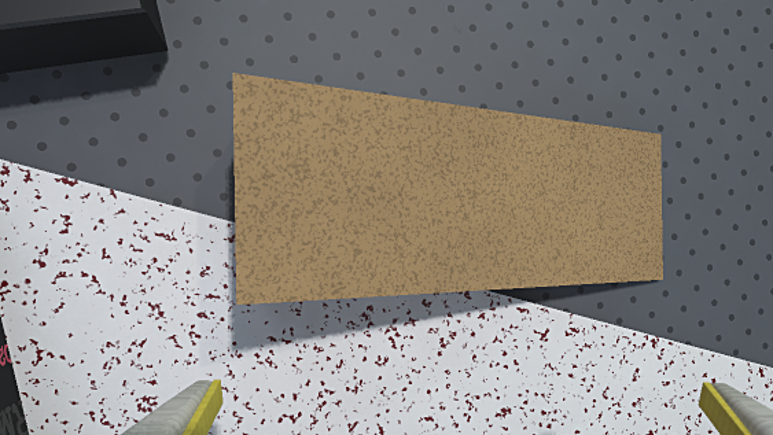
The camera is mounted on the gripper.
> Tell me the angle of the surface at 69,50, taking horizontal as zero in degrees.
90 degrees
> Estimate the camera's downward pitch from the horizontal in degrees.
80 degrees
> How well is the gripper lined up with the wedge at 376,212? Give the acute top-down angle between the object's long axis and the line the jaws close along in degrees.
2 degrees
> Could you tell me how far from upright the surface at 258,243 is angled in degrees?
71 degrees
